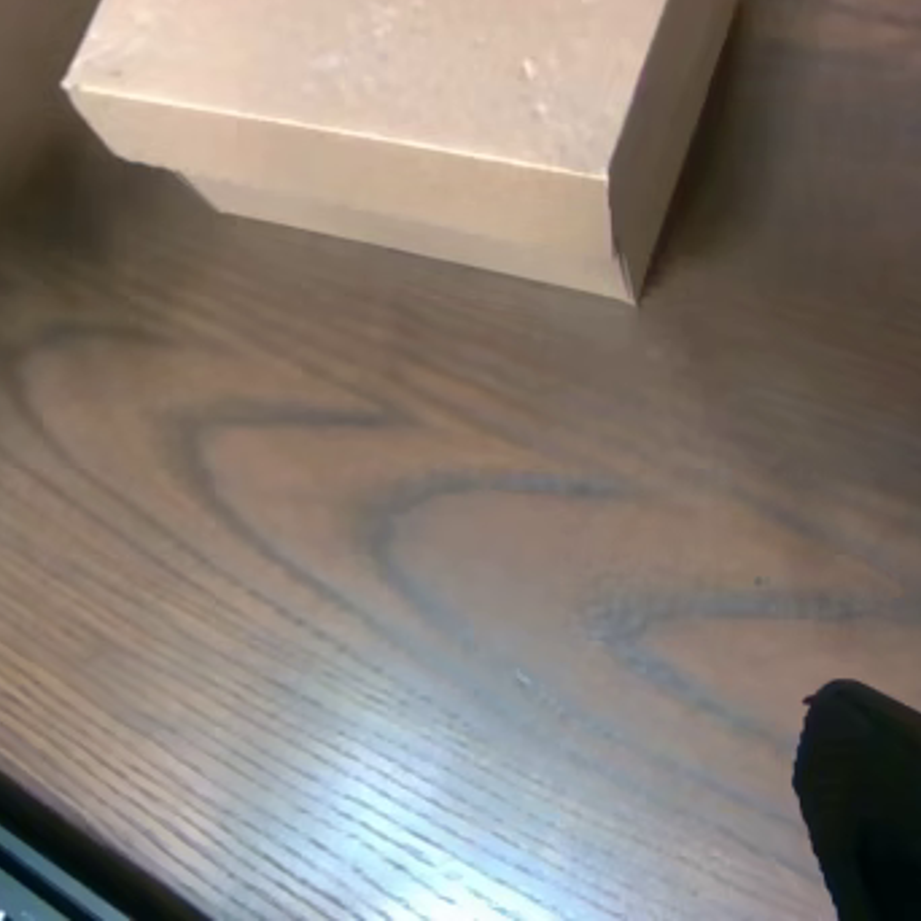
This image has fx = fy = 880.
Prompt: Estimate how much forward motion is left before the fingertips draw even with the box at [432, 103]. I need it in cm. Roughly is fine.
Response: 19 centimetres

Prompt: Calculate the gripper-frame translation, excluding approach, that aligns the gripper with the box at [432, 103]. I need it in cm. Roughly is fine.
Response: 1 centimetre right, 5 centimetres up

